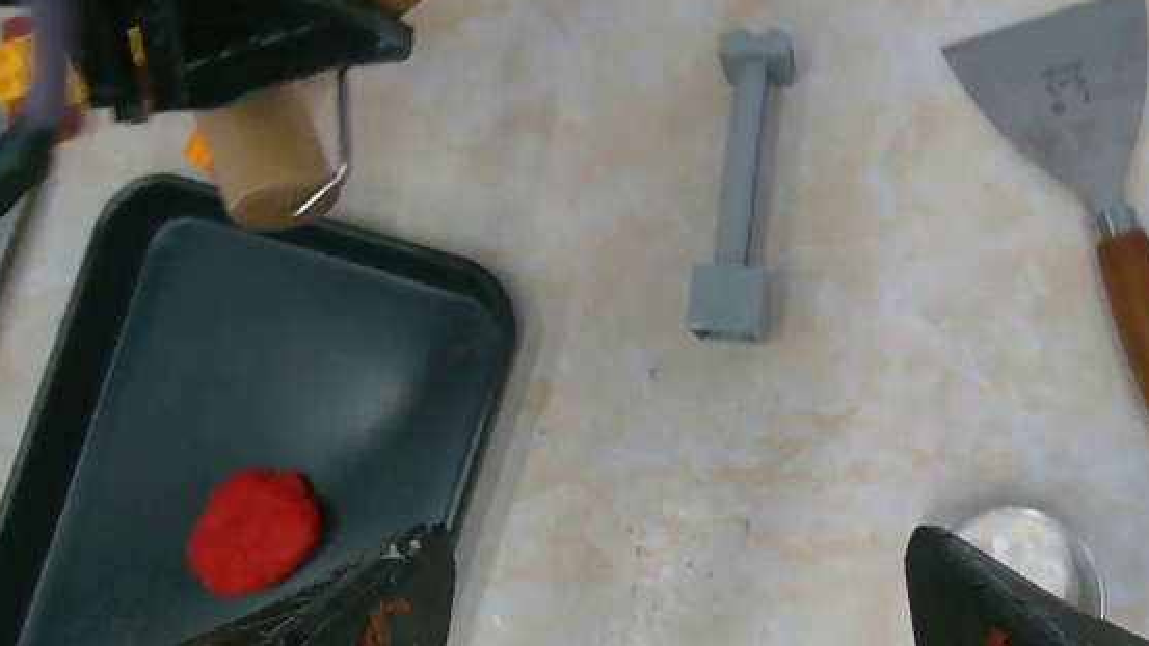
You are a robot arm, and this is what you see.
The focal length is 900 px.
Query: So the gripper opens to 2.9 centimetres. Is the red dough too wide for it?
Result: yes
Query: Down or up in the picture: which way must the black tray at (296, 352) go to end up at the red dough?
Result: down
